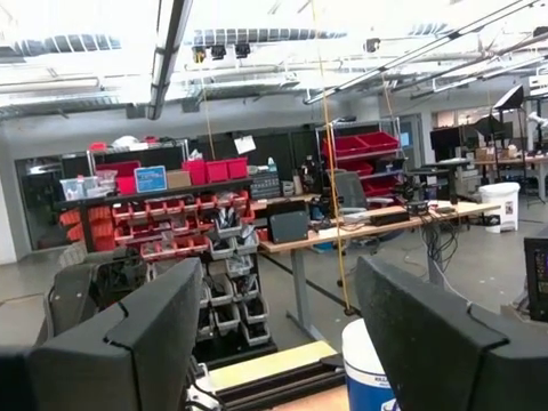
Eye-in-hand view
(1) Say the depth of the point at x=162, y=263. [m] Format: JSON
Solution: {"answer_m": 2.24}
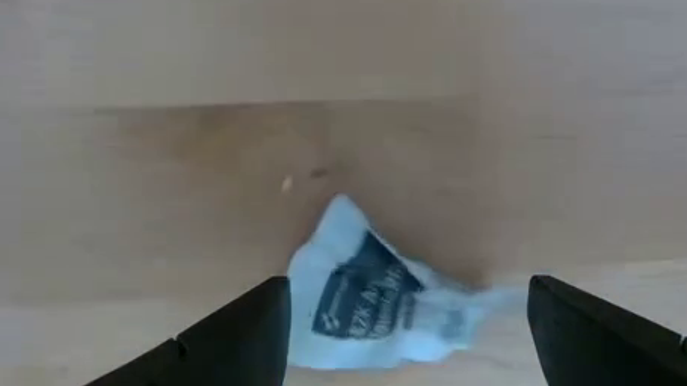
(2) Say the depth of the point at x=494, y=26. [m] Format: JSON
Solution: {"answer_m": 0.10}
